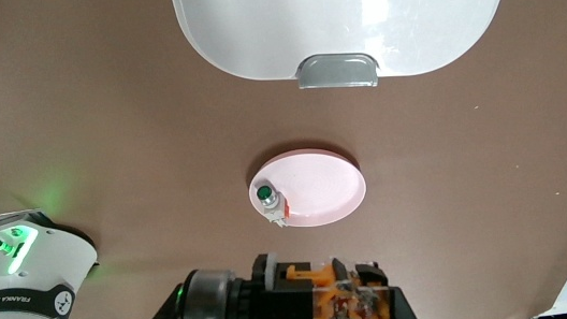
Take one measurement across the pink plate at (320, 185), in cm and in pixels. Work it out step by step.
Actual size ≈ 18.1 cm
Opposite edges: (249, 187), (365, 187)
Size in pixels = 365 − 249 = 116 px
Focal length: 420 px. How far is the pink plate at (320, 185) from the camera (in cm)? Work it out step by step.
Distance from the camera = focal length × actual size ÷ size in pixels = 420 × 18.1 ÷ 116 = 65.5 cm
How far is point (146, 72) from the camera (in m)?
0.50
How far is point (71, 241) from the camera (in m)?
0.71
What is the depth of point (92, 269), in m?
0.81
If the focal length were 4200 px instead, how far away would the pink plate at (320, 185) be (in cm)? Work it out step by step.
Distance from the camera = focal length × actual size ÷ size in pixels = 4200 × 18.1 ÷ 116 = 655.3 cm
